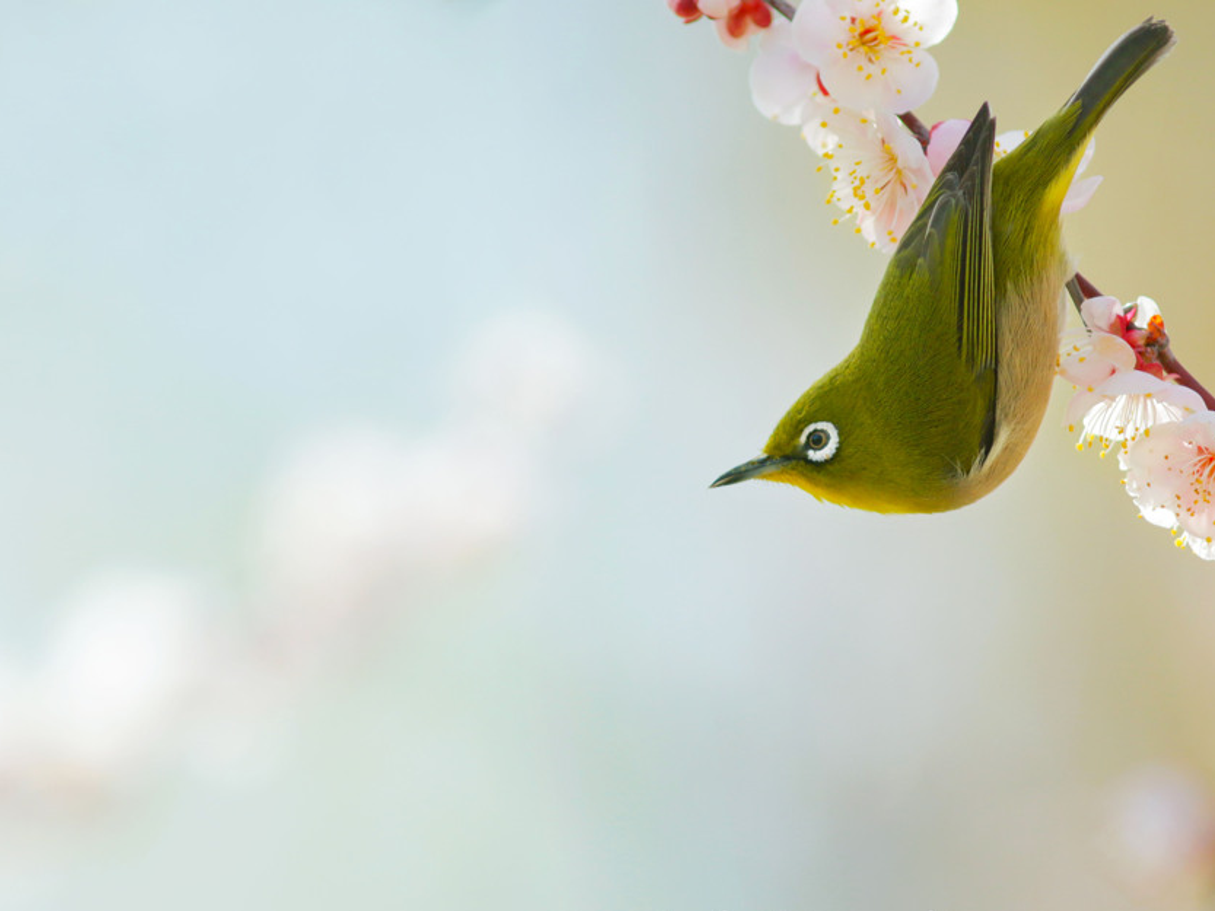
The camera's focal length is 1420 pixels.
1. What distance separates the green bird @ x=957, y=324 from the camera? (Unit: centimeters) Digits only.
23.0
